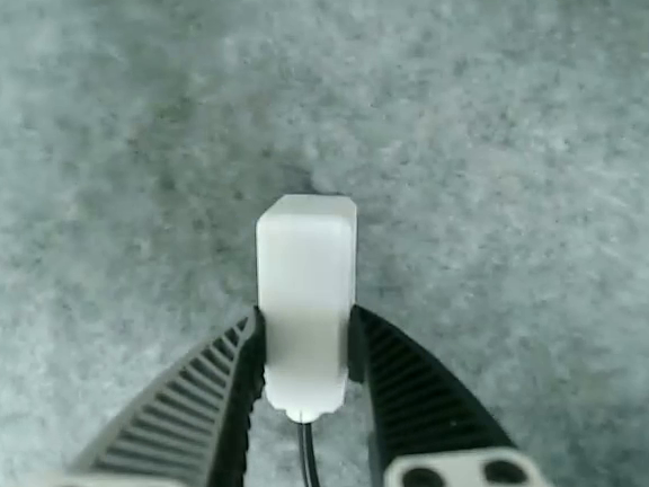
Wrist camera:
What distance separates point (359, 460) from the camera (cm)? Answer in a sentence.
Point (359, 460) is at a depth of 15.8 cm.

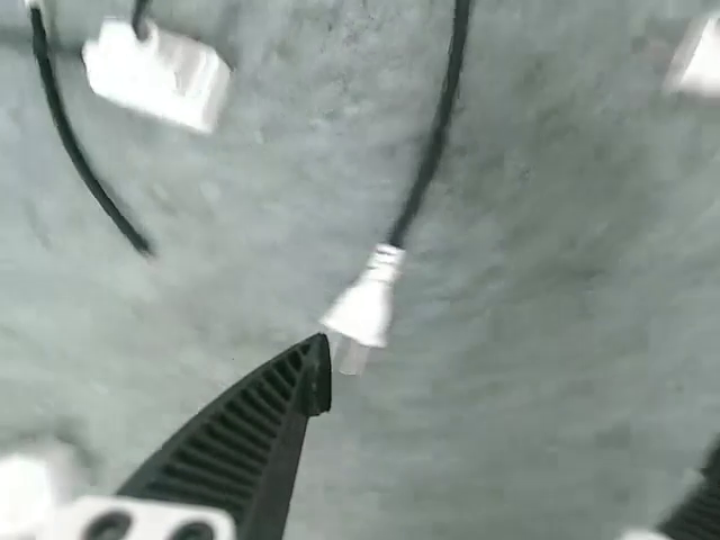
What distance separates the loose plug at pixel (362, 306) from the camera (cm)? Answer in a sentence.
The loose plug at pixel (362, 306) is at a depth of 20.7 cm.

